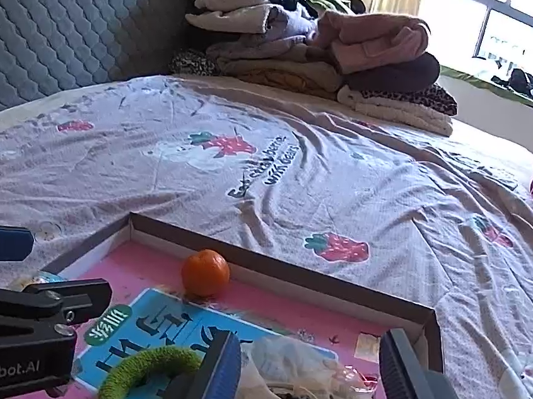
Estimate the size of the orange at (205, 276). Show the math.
Actual span ≈ 3.7 cm
Endpoints: (195, 254), (215, 295)
Apparent span = sqrt((215 - 195)^2 + (295 - 254)^2) = 46 px
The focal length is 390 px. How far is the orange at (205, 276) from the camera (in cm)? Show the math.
Depth = focal length * actual span / apparent span = 390 * 3.7 / 46 = 31.4 cm
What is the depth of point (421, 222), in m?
0.527
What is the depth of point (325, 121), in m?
0.835
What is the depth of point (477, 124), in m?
2.588
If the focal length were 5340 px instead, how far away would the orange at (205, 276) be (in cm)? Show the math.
Depth = focal length * actual span / apparent span = 5340 * 3.7 / 46 = 429.5 cm
